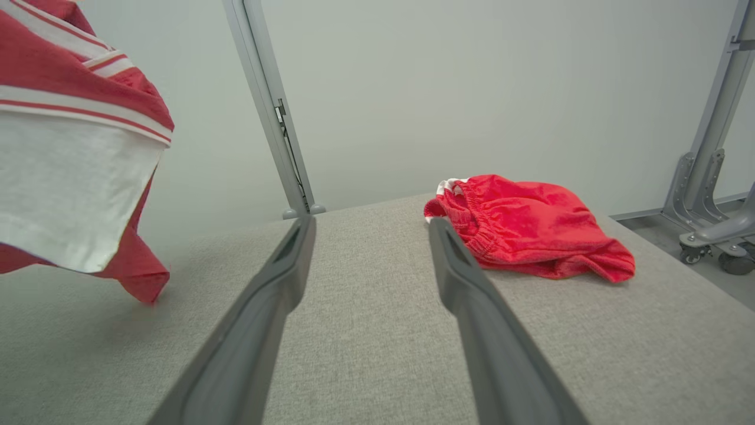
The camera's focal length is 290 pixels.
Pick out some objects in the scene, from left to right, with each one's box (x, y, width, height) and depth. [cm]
1. red folded cloth garment: [0, 179, 170, 124], 24.0 cm
2. gray metal wheeled stand: [222, 0, 104, 220], 54.0 cm
3. red folded cloth garment: [424, 175, 211, 108], 24.6 cm

